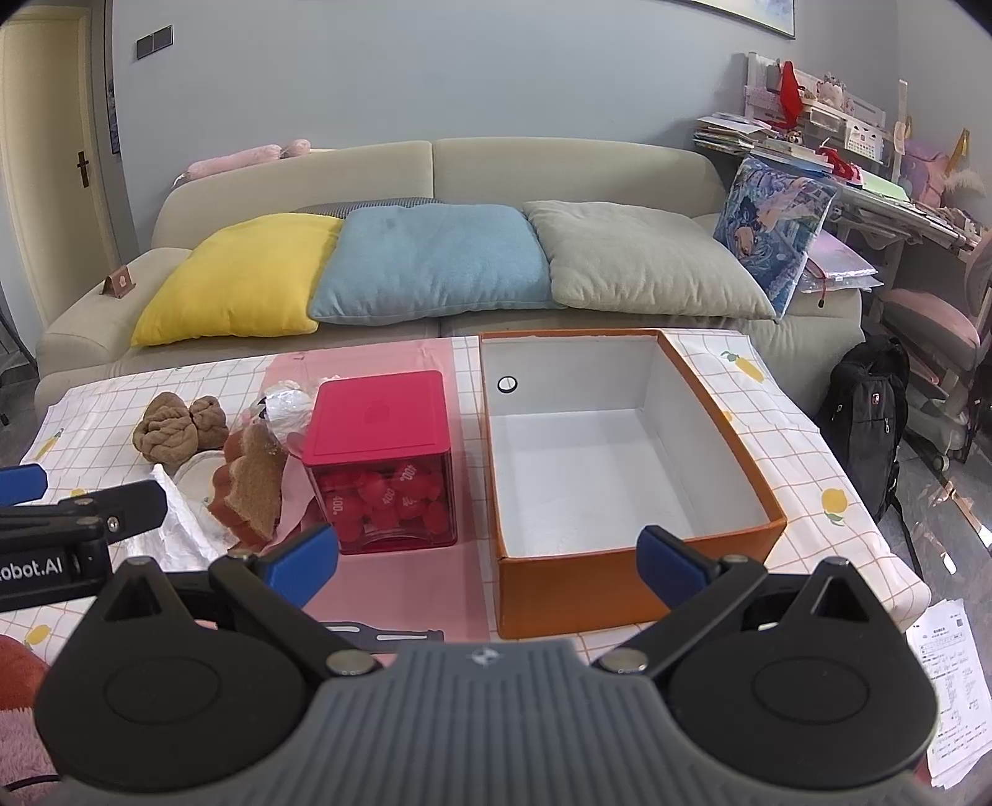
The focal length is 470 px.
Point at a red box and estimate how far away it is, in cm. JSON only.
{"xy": [377, 449], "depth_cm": 35.0}
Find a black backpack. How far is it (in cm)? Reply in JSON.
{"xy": [862, 415], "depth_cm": 74.5}
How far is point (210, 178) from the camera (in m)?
1.189
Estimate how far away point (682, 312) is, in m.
0.761
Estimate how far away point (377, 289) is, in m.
0.730
